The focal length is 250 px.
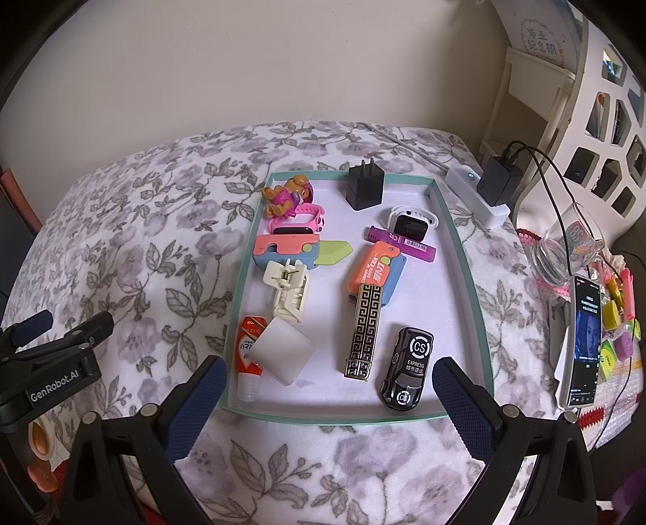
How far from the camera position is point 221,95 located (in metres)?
0.408

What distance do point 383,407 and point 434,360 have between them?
0.065 m

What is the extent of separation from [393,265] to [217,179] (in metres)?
0.320

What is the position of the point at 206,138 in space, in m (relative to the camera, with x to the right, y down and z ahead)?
(-0.280, -0.338, 0.454)

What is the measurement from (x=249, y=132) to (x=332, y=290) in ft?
1.406

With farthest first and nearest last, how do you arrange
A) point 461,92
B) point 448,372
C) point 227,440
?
1. point 461,92
2. point 227,440
3. point 448,372

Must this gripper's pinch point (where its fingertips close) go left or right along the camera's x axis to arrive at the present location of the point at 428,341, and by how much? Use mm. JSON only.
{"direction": "right", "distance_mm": 82}

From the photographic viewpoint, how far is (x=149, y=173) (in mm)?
405

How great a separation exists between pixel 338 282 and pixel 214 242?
166 mm

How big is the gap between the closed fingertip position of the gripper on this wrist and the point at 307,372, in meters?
0.091

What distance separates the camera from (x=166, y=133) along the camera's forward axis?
0.465 metres

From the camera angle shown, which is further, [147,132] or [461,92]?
[147,132]

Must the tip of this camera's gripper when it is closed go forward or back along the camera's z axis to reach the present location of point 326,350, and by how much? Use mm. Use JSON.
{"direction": "forward", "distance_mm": 90}

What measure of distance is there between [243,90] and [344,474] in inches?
26.40

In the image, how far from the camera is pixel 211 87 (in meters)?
0.390

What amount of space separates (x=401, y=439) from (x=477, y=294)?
15.3 cm

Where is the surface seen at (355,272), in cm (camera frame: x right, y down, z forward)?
(2.7, -1.1, 23.8)

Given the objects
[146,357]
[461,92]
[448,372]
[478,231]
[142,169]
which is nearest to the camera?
[448,372]

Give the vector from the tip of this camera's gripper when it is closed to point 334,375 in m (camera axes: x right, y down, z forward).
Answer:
(0.005, 0.043, 0.078)

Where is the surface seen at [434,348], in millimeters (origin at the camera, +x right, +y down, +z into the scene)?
(101, 61, 217)

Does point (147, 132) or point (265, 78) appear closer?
point (265, 78)

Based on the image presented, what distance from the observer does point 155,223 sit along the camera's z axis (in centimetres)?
31.7

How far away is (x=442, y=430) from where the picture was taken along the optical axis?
177 mm

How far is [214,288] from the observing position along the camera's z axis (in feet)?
0.842

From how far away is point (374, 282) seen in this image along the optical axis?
0.228 m

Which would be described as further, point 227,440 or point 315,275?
point 315,275

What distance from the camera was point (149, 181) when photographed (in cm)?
38.0
